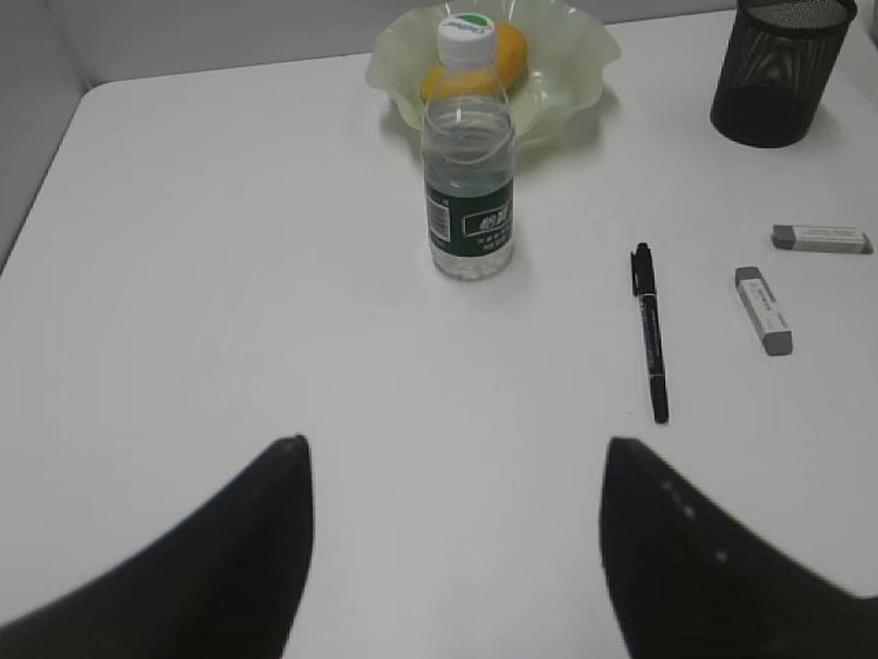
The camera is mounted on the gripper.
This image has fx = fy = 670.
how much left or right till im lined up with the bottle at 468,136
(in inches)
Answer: Right by 0.5 inches.
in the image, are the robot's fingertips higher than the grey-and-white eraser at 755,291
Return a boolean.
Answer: False.
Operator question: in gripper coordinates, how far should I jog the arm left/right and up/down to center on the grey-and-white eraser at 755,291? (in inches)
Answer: Right by 7.9 inches; down by 2.9 inches.
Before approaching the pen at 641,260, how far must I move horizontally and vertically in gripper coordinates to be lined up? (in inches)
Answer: Right by 5.3 inches; down by 2.5 inches.
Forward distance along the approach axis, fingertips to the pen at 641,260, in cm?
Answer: About 35.0 centimeters.
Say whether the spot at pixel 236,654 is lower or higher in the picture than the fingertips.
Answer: Lower.
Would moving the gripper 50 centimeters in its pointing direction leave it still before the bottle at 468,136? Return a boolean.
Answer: False
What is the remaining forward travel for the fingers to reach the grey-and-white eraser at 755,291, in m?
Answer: About 0.317 meters.
